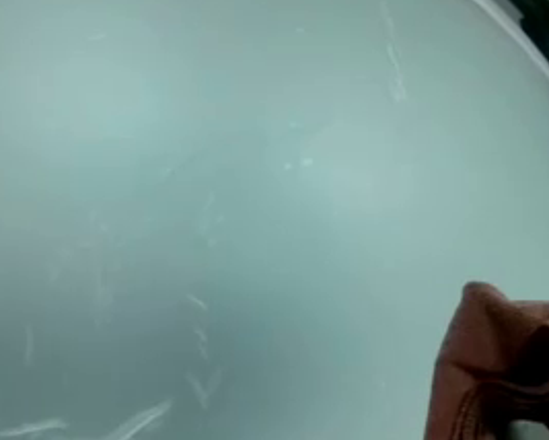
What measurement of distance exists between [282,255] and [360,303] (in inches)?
4.22

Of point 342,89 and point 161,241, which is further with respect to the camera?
point 342,89

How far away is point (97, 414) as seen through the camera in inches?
8.54

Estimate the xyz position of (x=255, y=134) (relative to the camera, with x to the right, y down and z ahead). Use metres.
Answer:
(-0.020, -0.092, 0.340)

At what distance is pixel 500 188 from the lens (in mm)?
496

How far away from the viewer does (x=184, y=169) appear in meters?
0.303

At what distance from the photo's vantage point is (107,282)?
0.829 ft

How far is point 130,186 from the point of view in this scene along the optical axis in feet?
0.923

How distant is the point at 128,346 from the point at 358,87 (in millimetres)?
411

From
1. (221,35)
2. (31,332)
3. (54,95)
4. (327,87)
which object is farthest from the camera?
(327,87)

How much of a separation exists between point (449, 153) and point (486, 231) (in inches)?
5.60

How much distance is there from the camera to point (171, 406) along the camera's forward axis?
240 mm

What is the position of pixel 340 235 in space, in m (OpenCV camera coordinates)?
(0.073, 0.016, 0.344)

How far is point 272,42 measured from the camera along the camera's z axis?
38.1 centimetres

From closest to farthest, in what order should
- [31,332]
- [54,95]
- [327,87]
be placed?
[31,332]
[54,95]
[327,87]

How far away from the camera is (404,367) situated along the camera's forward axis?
1.089 ft

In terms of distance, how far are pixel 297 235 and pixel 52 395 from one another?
0.907 ft

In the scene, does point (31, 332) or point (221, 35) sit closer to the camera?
point (31, 332)

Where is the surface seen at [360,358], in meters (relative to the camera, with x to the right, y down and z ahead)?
(0.097, 0.154, 0.315)

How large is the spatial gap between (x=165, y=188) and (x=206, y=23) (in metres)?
0.214

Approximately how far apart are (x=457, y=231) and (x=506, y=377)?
1.215 ft

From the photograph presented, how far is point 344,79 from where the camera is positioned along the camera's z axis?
0.408 meters

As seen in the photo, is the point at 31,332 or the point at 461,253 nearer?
the point at 31,332
